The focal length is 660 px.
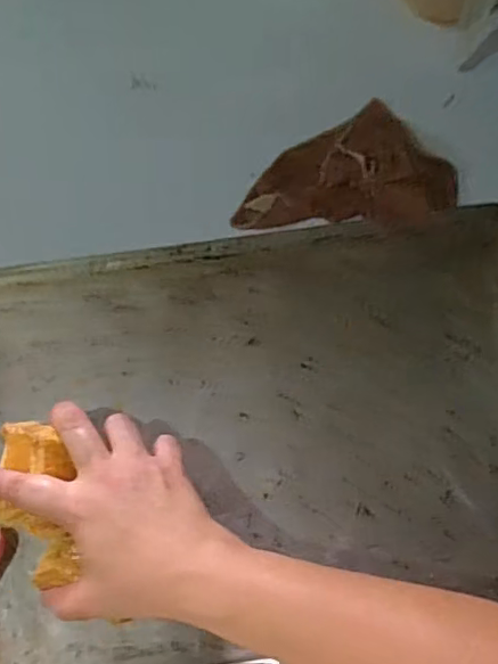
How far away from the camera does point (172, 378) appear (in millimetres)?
505

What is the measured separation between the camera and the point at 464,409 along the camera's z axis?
50.7 cm

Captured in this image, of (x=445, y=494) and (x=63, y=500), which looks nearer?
(x=63, y=500)

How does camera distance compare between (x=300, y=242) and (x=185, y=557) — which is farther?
(x=300, y=242)

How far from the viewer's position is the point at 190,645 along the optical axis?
1.407 ft

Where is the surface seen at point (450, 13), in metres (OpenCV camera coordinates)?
(0.220, -0.336, 0.807)

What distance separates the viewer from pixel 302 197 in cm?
77.4

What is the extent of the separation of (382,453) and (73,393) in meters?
0.239

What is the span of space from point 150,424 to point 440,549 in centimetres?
23.5

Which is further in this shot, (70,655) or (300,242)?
(300,242)

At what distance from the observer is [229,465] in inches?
19.04

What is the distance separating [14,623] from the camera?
42.5cm

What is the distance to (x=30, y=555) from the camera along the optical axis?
1.436ft

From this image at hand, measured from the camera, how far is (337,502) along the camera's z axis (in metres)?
0.474

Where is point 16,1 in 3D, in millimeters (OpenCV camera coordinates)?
(-280, -381, 876)

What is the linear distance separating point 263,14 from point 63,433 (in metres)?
0.628

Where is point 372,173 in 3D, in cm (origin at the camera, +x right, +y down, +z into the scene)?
(13.4, -16.3, 77.2)

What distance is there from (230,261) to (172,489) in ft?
0.680

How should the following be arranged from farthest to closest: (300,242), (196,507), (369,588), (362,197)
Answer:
(362,197), (300,242), (196,507), (369,588)

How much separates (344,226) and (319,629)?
323 millimetres

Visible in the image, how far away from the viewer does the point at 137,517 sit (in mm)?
380

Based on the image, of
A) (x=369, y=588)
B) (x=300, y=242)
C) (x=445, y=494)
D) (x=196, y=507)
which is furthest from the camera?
(x=300, y=242)

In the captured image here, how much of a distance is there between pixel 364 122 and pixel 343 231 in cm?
29.9
